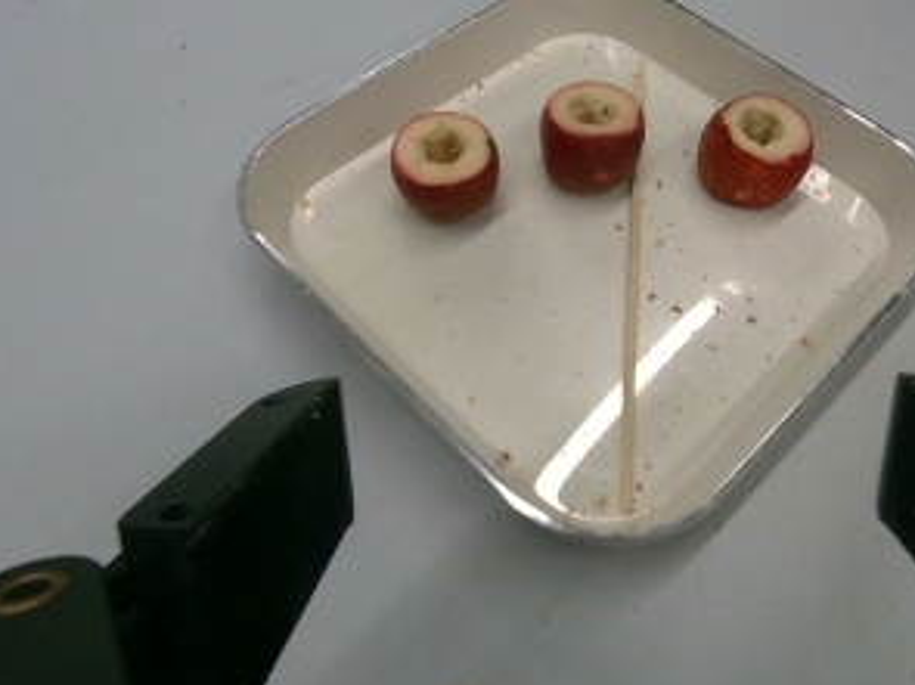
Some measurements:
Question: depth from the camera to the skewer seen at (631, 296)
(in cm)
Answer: Roughly 17.9cm from the viewpoint.

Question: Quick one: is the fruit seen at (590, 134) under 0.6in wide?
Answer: no

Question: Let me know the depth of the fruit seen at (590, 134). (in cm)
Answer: It's about 17.8cm away.

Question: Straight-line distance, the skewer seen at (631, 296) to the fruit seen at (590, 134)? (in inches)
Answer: It's about 1.7in.

